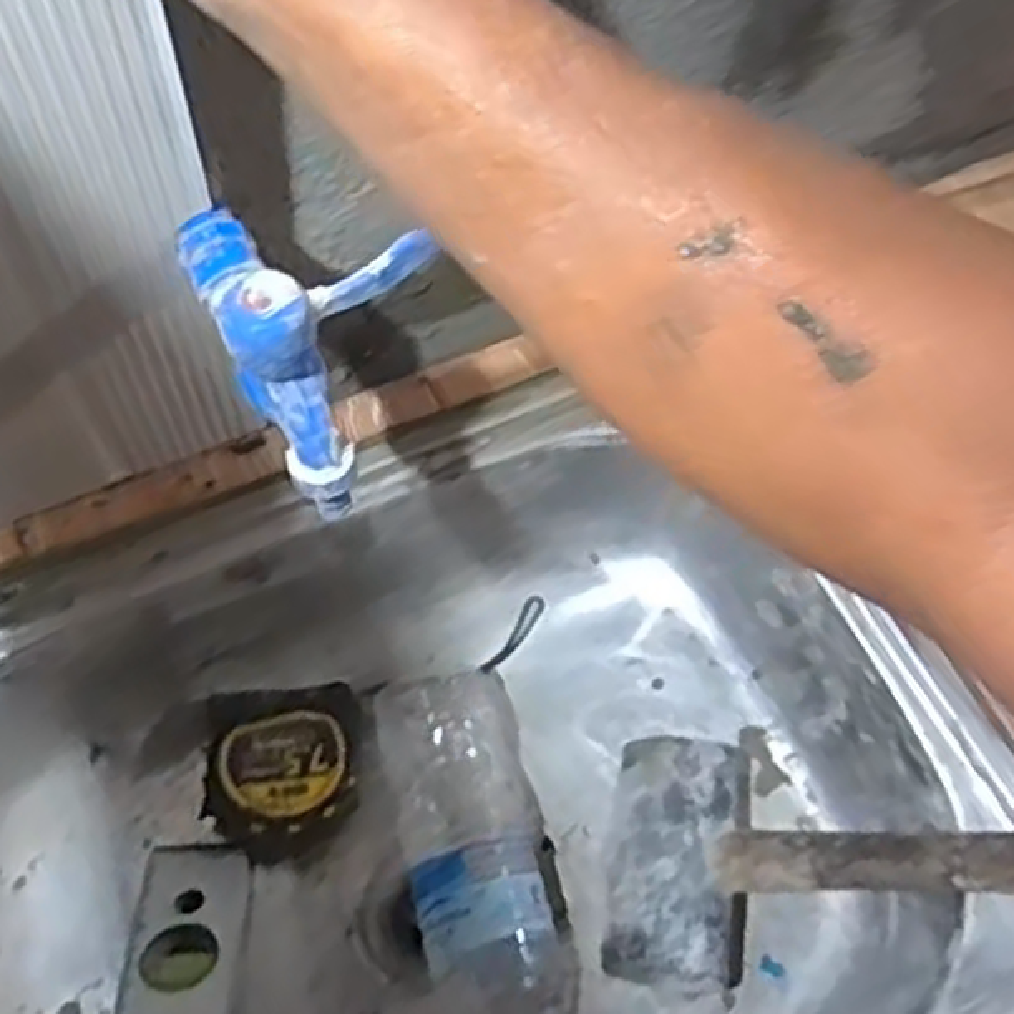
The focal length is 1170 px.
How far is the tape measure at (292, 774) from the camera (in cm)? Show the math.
Edge pixels: (275, 690), (275, 864)
Actual size ≈ 9.4 cm
Size in pixels = 864 − 690 = 174 px
Depth = focal length × actual size / size in pixels = 1170 × 9.4 / 174 = 63.2 cm
